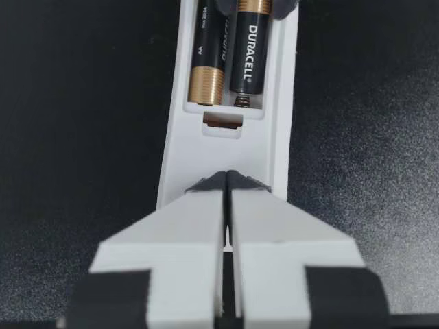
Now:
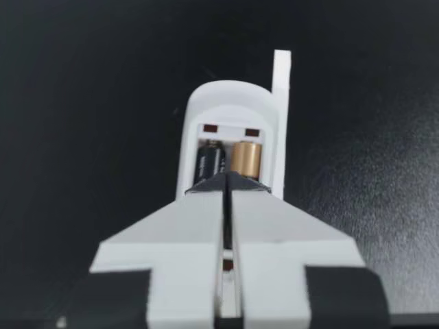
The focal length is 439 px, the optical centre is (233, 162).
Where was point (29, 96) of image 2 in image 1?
out of view
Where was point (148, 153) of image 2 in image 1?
[145, 13]
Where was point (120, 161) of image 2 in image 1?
[114, 21]
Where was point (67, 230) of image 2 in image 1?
[57, 95]
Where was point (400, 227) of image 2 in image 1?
[424, 97]
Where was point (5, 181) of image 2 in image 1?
out of view
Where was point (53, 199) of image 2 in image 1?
[41, 62]
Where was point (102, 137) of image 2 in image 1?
out of view
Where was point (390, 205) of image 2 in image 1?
[413, 73]
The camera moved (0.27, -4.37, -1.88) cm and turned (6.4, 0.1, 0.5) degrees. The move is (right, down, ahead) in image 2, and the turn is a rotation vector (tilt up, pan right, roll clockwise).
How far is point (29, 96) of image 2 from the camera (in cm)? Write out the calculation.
Match in image 1: out of view, so can't triangulate
Depth: about 24.7 cm
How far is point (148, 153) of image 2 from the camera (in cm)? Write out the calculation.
Match in image 1: (145, 13)
Lens distortion: small
With the camera's turn undone = (145, 13) rotated by (-6.4, -0.1, -0.5) degrees = (146, 67)
Shift in y = 67 - 153 = -86 px
Pixels from centre = 67 - 162 = -95 px
Depth = (focal length * move down - pixels from centre * move ahead) / shift = (439 * (-4.37) - (-95) * (-1.88)) / (-86) = (-1918.43 - 178.6) / (-86) = -2097.03 / (-86) = 24.4 cm
